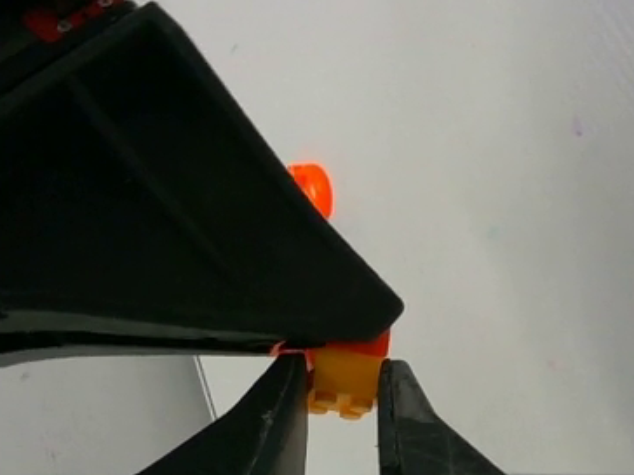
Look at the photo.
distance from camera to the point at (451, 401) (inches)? roughly 14in
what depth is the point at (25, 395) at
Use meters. roughly 0.62m
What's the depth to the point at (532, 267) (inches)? roughly 13in
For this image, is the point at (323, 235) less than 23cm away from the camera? yep
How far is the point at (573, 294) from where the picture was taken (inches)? roughly 12in
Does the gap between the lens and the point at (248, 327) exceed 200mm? nope
